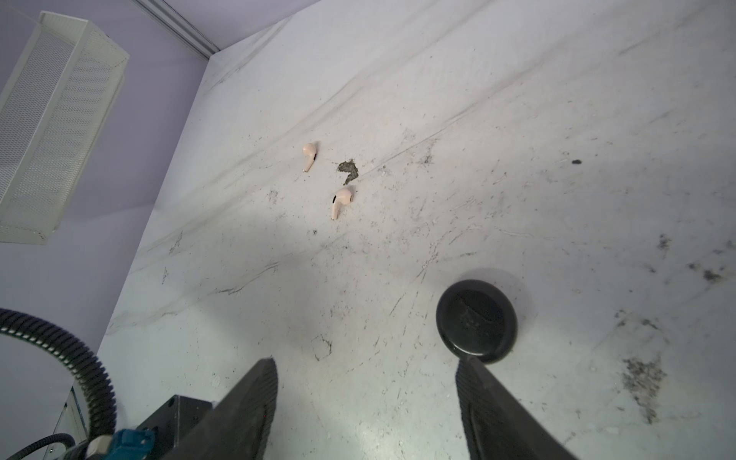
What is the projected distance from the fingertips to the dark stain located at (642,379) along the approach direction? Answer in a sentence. Looking down the gripper's axis, the fingertips are behind the dark stain located at (642,379) by 2.5 cm.
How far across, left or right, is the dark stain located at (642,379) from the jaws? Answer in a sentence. To line the gripper up with the dark stain located at (642,379), it needs to move 14.4 cm right.
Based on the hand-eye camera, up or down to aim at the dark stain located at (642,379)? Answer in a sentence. In this camera frame, the fingers aim at the dark stain located at (642,379) once they move down.
